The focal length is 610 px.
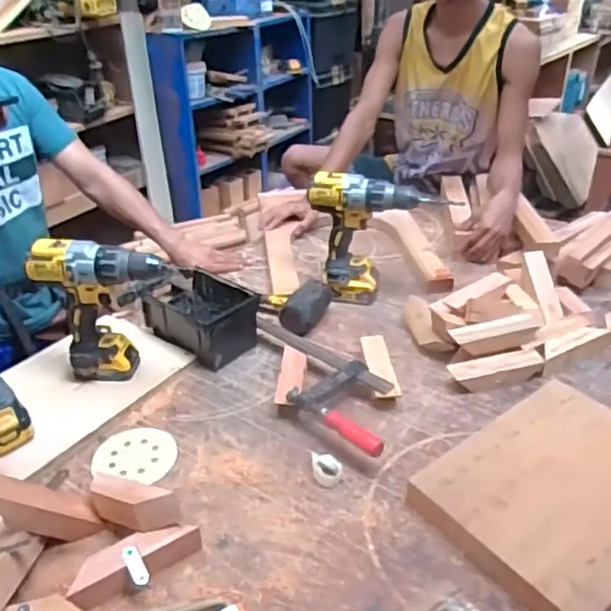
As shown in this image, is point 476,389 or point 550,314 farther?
point 550,314

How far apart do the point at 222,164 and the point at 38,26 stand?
77.3 centimetres

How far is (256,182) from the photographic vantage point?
257.1cm

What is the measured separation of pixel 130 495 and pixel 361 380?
1.303 feet

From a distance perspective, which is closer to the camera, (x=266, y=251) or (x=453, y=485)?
(x=453, y=485)

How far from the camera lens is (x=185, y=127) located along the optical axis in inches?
84.23

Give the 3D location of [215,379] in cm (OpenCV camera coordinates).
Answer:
(-15.6, 12.7, 105.1)

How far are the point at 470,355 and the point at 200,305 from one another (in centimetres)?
51.2

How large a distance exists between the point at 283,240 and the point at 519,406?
70.9cm

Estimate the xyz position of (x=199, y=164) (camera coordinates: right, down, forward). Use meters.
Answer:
(-0.390, -0.521, 2.241)

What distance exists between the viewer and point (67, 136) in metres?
1.340

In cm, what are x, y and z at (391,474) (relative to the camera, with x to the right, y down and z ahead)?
(12.1, 23.9, 86.0)

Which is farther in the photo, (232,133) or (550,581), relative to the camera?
(232,133)

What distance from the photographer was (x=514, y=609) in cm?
68.3

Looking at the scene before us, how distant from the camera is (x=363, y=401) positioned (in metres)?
0.979

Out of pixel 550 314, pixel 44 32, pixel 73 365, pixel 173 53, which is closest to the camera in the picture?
pixel 73 365

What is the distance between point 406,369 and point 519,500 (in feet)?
1.109

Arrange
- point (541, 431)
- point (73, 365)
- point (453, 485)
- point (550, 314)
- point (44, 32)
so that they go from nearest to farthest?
point (453, 485)
point (541, 431)
point (73, 365)
point (550, 314)
point (44, 32)

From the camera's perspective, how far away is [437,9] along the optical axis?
145.4 centimetres

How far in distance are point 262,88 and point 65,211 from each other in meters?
0.893

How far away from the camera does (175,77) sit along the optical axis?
2046 mm

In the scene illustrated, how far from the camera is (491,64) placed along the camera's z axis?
144.6 centimetres

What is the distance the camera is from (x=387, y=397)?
95.6 centimetres
